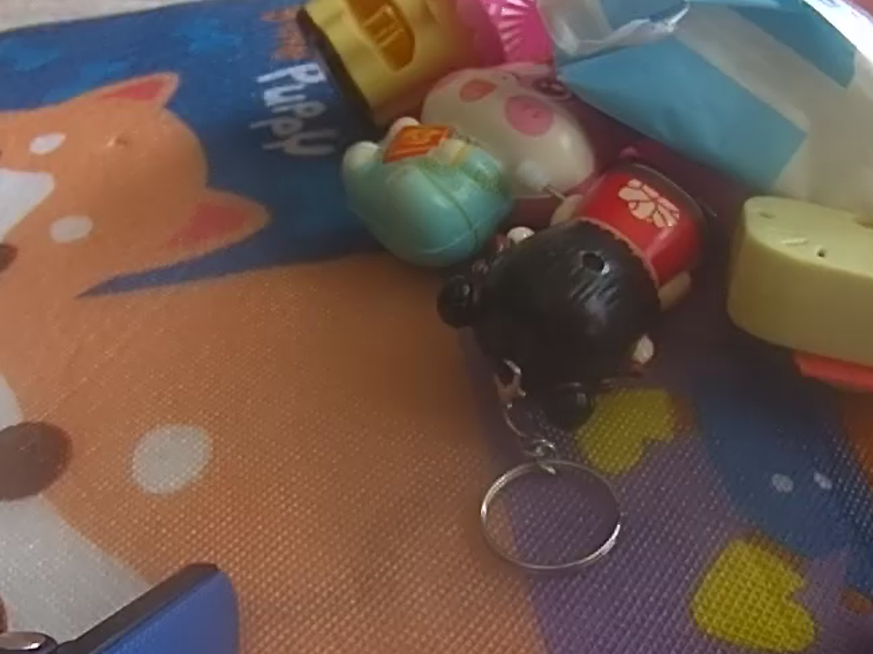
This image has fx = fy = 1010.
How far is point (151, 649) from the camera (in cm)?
11.2
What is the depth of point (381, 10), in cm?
26.4
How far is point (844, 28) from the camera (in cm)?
19.5
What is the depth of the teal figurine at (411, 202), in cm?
22.1
